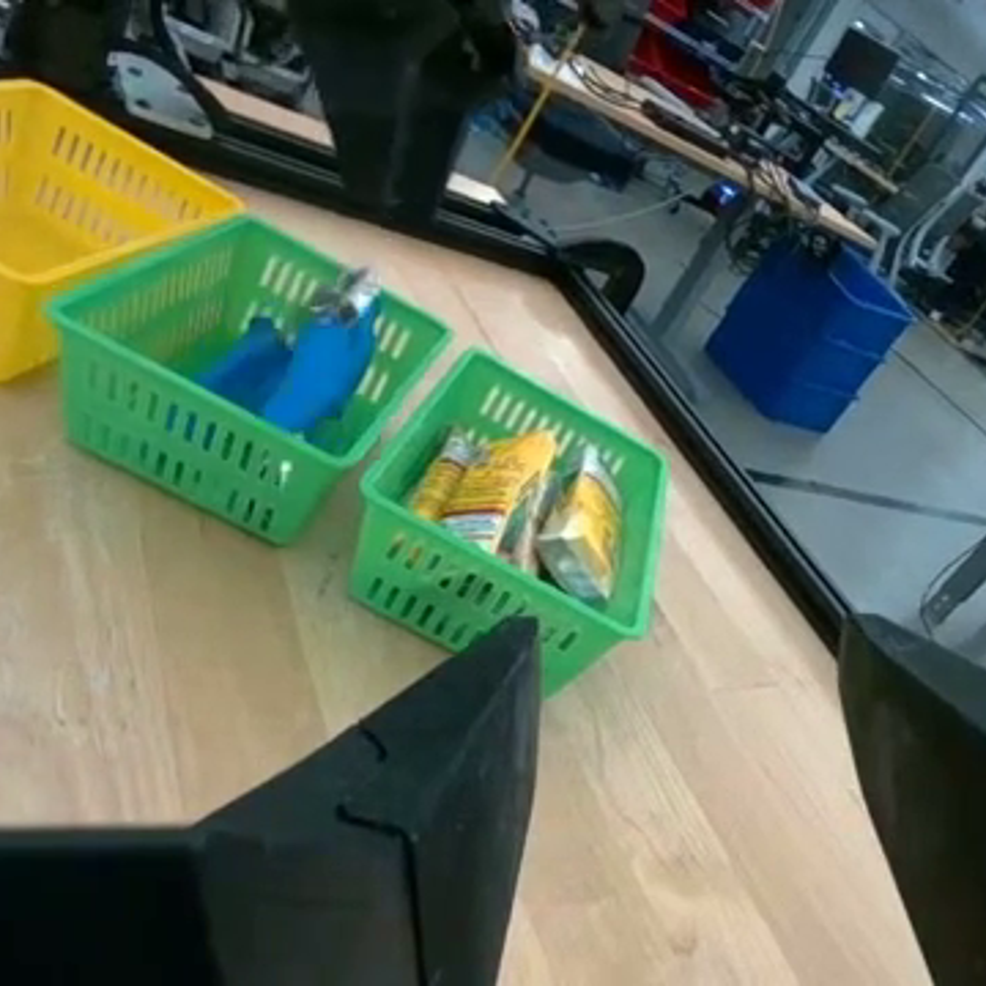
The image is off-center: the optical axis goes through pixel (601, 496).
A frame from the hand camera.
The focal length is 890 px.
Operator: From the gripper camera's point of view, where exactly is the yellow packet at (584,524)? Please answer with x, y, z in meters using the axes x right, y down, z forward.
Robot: -0.009, 0.010, 0.366
